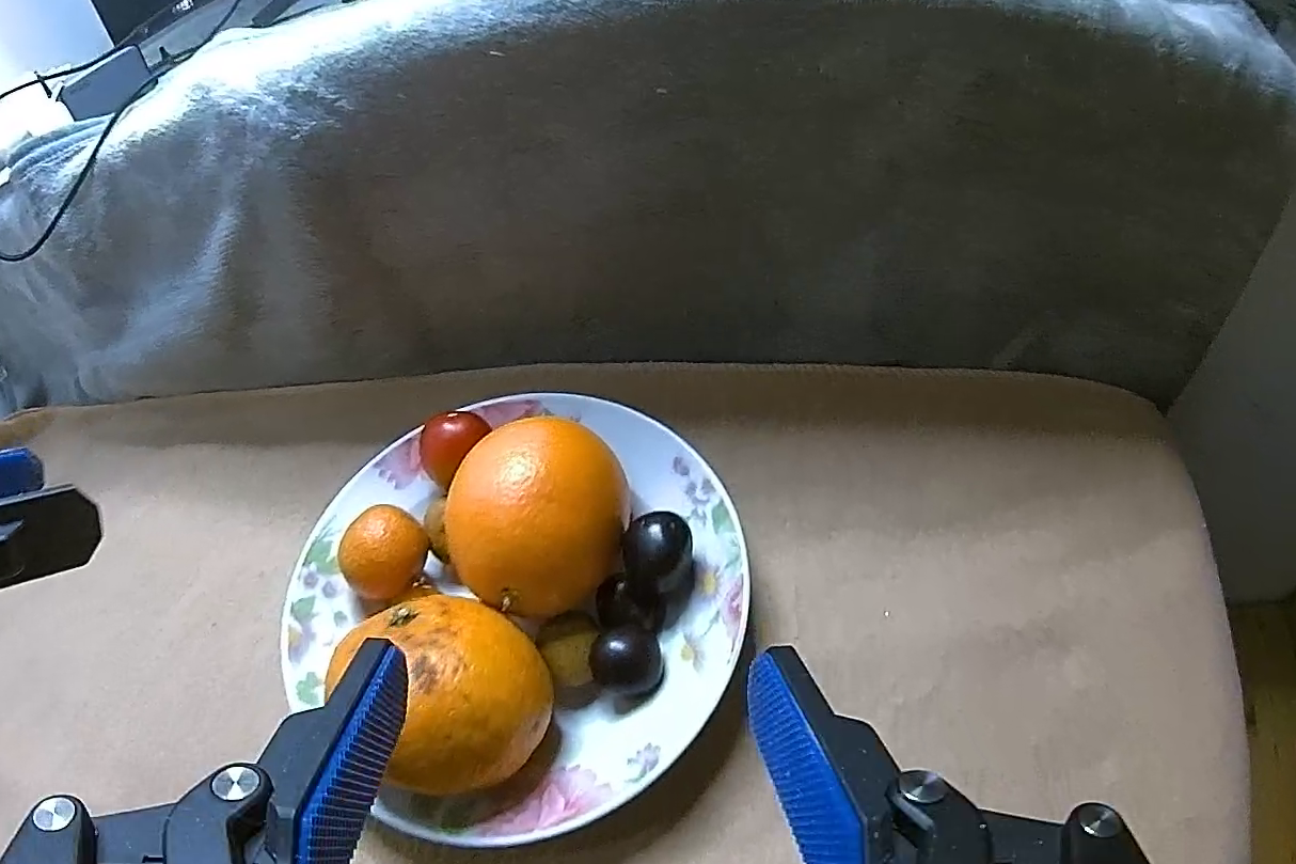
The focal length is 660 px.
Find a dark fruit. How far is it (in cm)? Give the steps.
Position in the image: (623, 658)
Opposite edges: (588, 661), (662, 661)
Apparent size = 662 − 588 = 74 px
Real size ≈ 2.5 cm
Depth = focal length × real size ÷ apparent size = 660 × 2.5 ÷ 74 = 22.3 cm
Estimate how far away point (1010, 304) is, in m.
0.229
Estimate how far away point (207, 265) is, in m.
0.276
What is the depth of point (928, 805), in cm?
6.7
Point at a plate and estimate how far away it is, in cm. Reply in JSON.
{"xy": [606, 749], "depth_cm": 20.9}
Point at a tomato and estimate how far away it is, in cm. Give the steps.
Position in the image: (446, 436)
Opposite edges: (426, 470), (469, 411)
Apparent size = √((469 − 426)² + (470 − 411)²) = 73 px
Real size ≈ 3.0 cm
Depth = focal length × real size ÷ apparent size = 660 × 3.0 ÷ 73 = 27.1 cm
